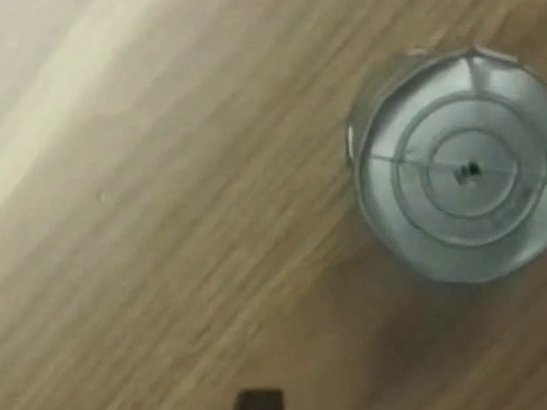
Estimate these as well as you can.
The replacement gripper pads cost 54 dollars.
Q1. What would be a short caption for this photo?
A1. Round object on wood-grain surface

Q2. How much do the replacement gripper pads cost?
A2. The replacement gripper pads cost 54 dollars.

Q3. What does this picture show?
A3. A round, silvery-grey object with concentric rings is seen from above on a brown wood-grain surface, with a small dark shape at the bottom edge.

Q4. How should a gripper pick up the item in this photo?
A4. Grasp it gently by opposite sides of its rim, without squeezing hard enough to dent it.

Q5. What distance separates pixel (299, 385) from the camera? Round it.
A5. Its depth is about 26 centimetres.

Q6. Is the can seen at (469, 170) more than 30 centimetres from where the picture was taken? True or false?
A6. False.

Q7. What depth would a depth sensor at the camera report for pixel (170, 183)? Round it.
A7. It's about 25 centimetres away.

